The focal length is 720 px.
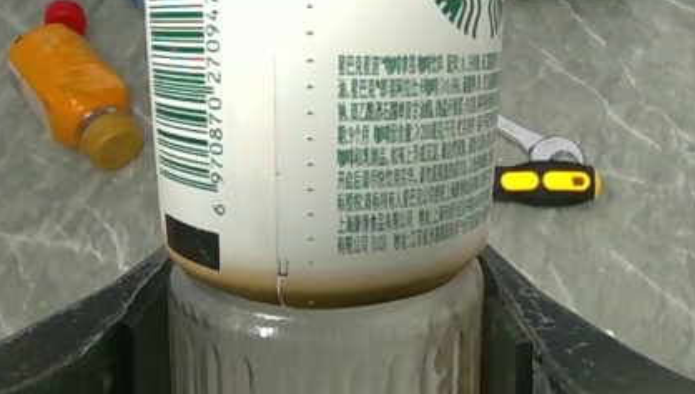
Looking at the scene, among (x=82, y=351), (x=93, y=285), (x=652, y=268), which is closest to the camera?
(x=82, y=351)

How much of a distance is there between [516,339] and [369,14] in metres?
0.04

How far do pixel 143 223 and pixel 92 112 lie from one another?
8.7 centimetres

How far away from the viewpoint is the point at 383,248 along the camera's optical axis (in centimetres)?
9.3

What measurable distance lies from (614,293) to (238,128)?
39.2 centimetres

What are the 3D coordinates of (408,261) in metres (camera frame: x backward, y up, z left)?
(-0.095, -0.008, -0.008)

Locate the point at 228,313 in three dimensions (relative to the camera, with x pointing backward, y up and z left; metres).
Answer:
(-0.097, -0.015, 0.016)

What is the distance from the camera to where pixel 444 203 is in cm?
9.6

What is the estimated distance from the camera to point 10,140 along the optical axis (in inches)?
21.74

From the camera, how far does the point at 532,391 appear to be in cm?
7.4

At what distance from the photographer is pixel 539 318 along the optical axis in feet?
0.32

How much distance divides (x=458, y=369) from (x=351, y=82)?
44 millimetres

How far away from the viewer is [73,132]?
0.51m

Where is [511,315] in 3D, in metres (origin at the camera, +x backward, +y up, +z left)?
(-0.097, -0.016, -0.022)

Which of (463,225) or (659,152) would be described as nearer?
(463,225)

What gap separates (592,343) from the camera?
0.09 m

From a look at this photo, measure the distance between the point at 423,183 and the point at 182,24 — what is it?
3.7 centimetres

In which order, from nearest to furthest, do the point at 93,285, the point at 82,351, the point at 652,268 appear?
the point at 82,351, the point at 652,268, the point at 93,285

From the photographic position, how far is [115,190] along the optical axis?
0.52 meters

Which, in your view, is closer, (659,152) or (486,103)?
(486,103)

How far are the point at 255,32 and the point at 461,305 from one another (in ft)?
0.15

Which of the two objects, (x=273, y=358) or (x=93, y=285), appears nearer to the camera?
(x=273, y=358)

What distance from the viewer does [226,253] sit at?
3.71 inches
